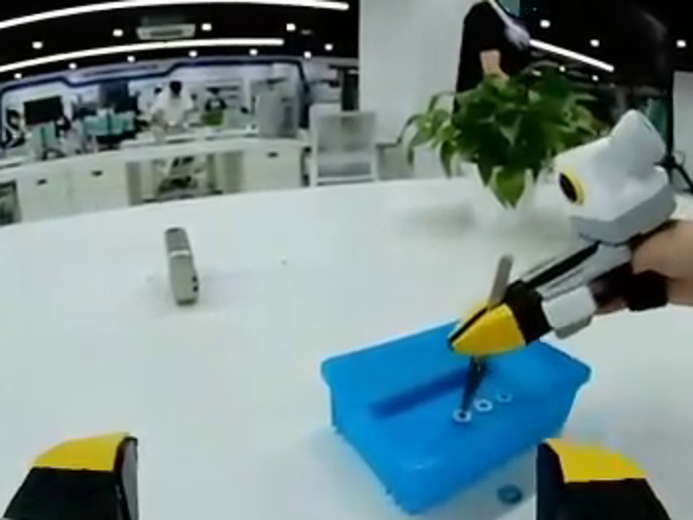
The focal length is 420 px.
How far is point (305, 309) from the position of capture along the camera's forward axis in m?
0.482

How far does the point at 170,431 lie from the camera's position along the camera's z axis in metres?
0.283

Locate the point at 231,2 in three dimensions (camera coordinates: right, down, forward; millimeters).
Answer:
(-1413, -3145, 4332)

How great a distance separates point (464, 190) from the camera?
3.822 feet

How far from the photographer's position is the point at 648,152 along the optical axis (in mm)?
205

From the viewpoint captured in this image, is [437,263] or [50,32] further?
[50,32]

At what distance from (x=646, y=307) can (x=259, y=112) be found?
3452 millimetres

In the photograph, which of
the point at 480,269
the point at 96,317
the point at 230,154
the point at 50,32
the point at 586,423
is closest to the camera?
the point at 586,423

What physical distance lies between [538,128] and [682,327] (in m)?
0.416

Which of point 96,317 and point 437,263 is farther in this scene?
point 437,263

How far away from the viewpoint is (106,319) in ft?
1.444

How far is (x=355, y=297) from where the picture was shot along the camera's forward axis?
1.682ft

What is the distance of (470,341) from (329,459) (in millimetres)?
125

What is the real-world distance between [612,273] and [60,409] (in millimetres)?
431

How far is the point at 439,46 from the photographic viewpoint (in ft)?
9.486

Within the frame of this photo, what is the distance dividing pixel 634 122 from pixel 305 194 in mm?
949

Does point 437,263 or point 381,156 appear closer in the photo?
point 437,263

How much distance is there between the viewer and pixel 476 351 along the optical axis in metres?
0.262

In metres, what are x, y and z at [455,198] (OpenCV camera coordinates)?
(0.282, -0.158, 1.058)

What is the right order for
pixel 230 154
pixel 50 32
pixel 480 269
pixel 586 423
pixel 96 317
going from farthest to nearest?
pixel 50 32 → pixel 230 154 → pixel 480 269 → pixel 96 317 → pixel 586 423

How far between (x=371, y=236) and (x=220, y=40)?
5036 mm

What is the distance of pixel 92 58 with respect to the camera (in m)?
4.361

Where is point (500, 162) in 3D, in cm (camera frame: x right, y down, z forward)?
(27.9, -17.3, 70.7)
